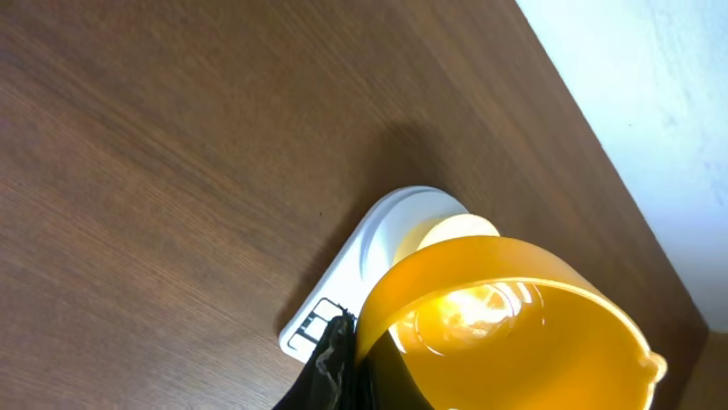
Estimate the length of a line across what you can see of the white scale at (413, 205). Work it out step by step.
True span: about 21.3 cm
Edges: (278, 342), (440, 190)
Apparent span = sqrt((440 - 278)^2 + (342 - 190)^2) = 222 px
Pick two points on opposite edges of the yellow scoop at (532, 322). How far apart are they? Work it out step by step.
True span: about 6.5 cm
Edges: (358, 322), (633, 322)
Apparent span = 633 - 358 = 275 px
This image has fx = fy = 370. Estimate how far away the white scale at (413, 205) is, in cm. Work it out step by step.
Distance from the camera = focal length * true span / apparent span = 370 * 21.3 / 222 = 35.5 cm
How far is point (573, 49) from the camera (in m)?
0.47
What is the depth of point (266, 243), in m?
0.34
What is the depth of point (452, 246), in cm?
9.4
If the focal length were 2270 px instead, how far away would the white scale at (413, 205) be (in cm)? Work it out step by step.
Distance from the camera = focal length * true span / apparent span = 2270 * 21.3 / 222 = 217.8 cm
